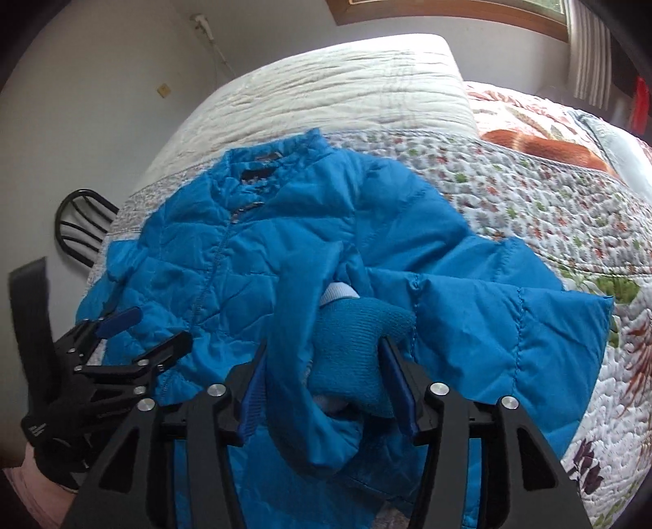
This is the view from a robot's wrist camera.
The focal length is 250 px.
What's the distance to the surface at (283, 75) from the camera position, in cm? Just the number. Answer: 46.0
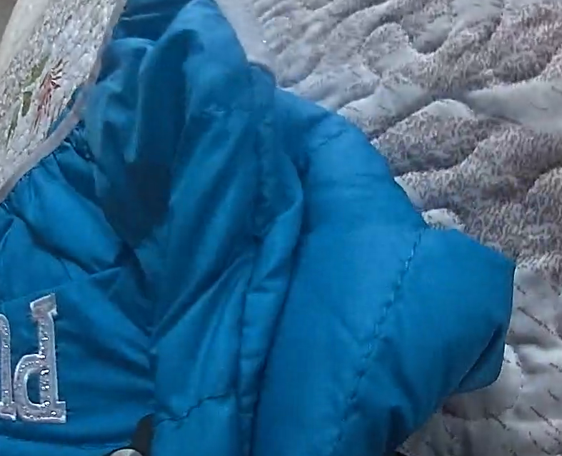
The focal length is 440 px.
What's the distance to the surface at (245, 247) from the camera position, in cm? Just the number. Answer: 9.4
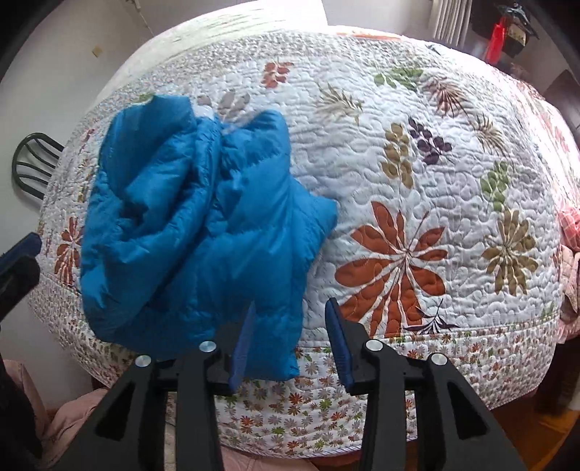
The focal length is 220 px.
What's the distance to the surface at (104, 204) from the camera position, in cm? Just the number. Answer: 15.7
